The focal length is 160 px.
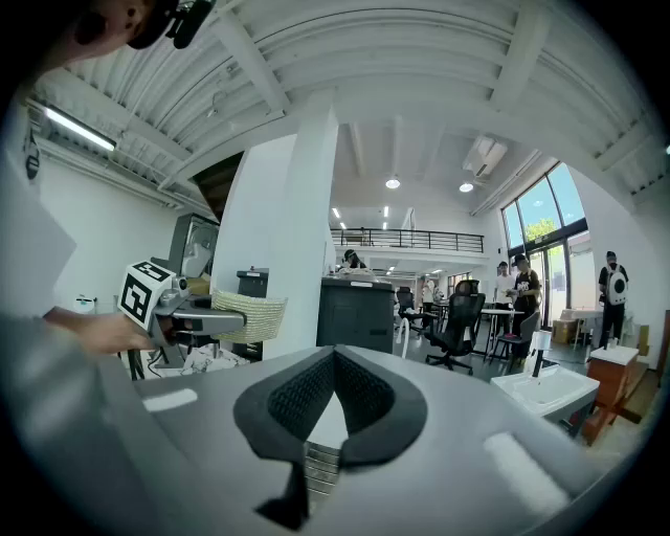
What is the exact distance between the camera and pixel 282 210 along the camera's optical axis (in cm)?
80.3

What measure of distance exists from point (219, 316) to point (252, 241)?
4.677 ft

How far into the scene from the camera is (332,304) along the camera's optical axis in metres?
0.958

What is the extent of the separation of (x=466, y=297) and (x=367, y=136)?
5.020 metres

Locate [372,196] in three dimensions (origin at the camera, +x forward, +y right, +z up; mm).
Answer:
(5807, 1445, 2829)

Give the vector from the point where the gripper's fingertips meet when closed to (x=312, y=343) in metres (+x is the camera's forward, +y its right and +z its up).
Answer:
(0.730, -0.122, -0.374)

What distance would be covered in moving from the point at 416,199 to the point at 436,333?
5666 millimetres

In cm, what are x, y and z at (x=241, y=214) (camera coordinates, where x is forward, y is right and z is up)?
(127.8, -85.8, 49.5)

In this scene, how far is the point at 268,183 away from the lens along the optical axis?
1540 millimetres

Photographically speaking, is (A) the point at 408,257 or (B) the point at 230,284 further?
(A) the point at 408,257

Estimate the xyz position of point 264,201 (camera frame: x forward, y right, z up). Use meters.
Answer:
(1.512, -0.748, 0.704)

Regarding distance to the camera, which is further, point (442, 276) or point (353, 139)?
point (442, 276)

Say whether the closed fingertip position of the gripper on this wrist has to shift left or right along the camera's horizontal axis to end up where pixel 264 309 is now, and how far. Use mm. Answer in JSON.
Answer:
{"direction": "left", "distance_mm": 108}

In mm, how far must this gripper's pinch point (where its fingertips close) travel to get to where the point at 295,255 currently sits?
681

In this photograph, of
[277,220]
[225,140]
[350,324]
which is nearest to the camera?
[277,220]

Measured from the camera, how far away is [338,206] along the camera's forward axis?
620.8 centimetres

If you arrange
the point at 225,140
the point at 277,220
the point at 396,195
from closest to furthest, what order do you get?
1. the point at 277,220
2. the point at 225,140
3. the point at 396,195

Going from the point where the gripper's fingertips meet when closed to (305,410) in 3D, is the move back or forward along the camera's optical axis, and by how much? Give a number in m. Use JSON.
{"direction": "back", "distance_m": 0.034}

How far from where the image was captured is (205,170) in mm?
1650

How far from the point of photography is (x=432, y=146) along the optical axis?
3645 mm

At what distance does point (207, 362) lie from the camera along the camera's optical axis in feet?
2.263

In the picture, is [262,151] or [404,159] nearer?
[262,151]

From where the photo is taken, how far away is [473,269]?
17.102ft

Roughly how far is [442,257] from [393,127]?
4.776 meters

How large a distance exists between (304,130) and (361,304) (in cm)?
123.9

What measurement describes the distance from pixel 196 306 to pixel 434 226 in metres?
7.059

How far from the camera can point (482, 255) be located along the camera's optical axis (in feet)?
16.172
